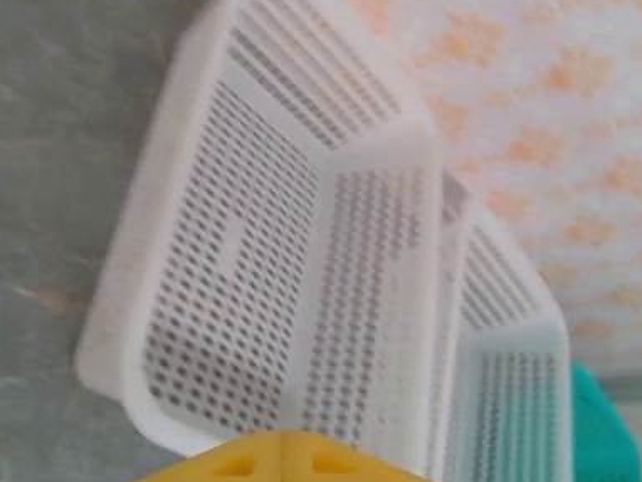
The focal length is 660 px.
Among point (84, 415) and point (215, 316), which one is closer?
point (84, 415)

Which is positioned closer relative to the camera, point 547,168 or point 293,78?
point 293,78

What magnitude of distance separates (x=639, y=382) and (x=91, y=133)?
0.840m

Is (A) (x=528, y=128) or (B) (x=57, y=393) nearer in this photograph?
(B) (x=57, y=393)

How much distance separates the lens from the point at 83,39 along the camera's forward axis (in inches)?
16.71

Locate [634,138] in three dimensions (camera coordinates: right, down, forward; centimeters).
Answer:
(28.0, -9.2, 60.8)

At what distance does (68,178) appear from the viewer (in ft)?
1.298

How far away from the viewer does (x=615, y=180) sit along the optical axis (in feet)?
2.152

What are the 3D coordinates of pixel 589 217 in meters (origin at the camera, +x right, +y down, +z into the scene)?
(0.278, -0.025, 0.708)

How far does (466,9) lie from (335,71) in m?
0.114

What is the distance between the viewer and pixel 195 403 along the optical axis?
1.438 feet

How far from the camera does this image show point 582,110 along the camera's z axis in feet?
1.938

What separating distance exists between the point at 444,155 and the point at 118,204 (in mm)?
360

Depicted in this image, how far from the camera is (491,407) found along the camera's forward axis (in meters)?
0.752

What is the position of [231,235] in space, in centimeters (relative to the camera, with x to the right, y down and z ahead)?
(-6.8, -0.4, 49.7)

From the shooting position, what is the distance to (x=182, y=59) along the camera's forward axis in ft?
1.468

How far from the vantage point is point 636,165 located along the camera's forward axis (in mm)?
636

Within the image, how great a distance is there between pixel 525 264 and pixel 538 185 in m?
0.086

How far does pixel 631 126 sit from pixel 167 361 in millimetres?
448

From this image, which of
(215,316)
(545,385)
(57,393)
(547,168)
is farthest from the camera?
(545,385)

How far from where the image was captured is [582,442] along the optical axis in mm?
914

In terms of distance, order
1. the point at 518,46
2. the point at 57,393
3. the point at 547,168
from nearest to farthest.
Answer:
the point at 57,393 → the point at 518,46 → the point at 547,168

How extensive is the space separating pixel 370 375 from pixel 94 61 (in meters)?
0.300
